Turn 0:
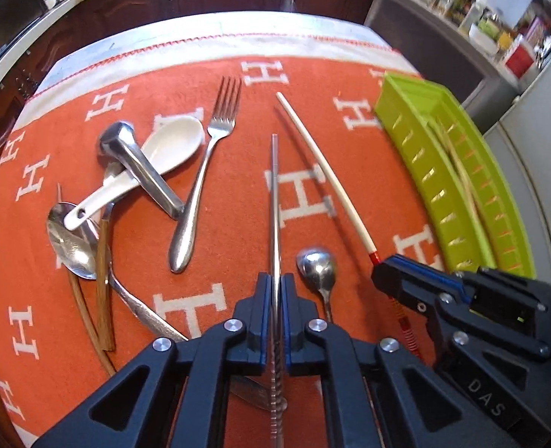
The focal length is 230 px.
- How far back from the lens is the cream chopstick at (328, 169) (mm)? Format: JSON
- {"answer_mm": 154}
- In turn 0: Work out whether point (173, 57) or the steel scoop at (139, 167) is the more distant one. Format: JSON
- {"answer": "point (173, 57)"}
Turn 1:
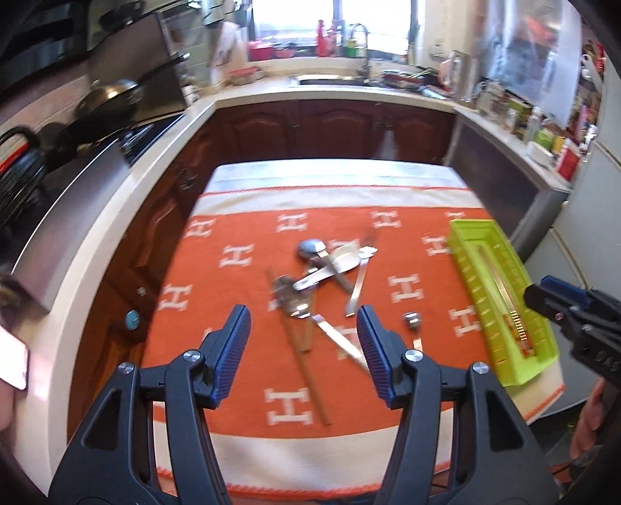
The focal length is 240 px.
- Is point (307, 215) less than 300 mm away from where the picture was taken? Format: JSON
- {"answer": false}
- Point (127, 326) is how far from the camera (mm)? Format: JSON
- {"answer_mm": 338}
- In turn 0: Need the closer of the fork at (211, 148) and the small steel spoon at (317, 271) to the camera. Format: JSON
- {"answer": "small steel spoon"}
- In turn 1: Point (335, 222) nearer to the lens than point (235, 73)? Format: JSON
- {"answer": true}
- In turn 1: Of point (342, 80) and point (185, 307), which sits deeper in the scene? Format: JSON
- {"answer": "point (342, 80)"}
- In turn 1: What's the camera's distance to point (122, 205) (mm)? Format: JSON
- {"answer_mm": 334}
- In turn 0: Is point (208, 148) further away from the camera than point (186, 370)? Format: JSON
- {"answer": true}
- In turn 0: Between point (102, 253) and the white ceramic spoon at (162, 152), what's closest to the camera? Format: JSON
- {"answer": "point (102, 253)"}
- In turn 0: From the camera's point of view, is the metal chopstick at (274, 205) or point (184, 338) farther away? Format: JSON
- {"answer": "metal chopstick at (274, 205)"}
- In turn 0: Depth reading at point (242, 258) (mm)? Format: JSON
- {"answer_mm": 142}
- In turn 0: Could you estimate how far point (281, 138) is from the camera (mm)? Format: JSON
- {"answer_mm": 178}
